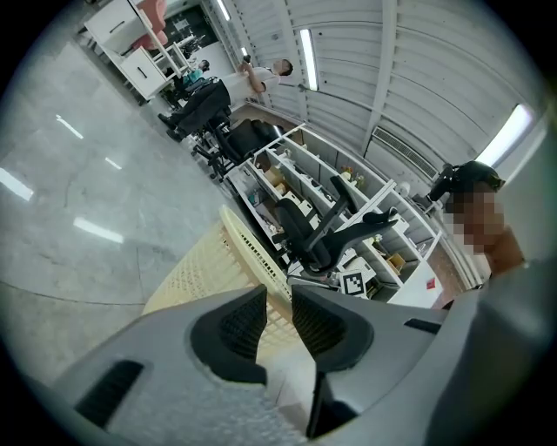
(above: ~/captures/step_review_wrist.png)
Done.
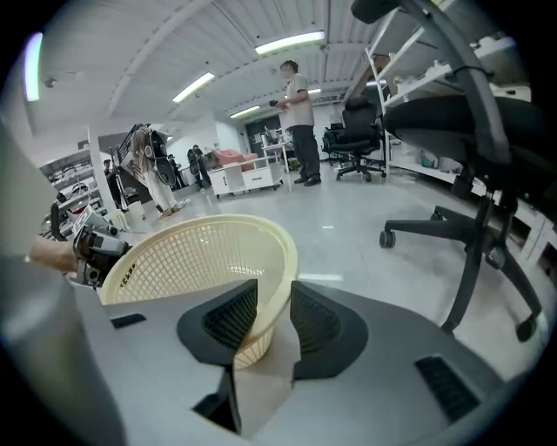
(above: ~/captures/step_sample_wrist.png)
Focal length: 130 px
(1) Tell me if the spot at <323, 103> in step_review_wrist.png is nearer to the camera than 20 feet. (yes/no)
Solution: yes
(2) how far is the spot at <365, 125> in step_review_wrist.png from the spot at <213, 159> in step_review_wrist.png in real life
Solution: approximately 9.6 feet
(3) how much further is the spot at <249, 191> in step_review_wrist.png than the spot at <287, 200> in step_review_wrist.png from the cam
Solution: approximately 5.0 feet
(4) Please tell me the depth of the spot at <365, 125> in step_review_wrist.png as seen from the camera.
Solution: approximately 6.7 feet
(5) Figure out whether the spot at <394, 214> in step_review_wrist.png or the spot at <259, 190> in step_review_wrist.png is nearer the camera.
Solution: the spot at <394, 214> in step_review_wrist.png
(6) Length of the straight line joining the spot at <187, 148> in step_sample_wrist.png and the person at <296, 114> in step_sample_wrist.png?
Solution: approximately 18.1 feet
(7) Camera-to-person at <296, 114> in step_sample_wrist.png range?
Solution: approximately 4.1 feet
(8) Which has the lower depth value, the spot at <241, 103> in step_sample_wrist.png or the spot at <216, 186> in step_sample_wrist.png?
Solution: the spot at <216, 186> in step_sample_wrist.png
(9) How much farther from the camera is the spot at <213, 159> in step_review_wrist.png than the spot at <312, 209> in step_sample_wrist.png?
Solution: 2.4 feet
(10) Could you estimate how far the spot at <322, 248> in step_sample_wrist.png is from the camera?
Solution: approximately 1.7 feet
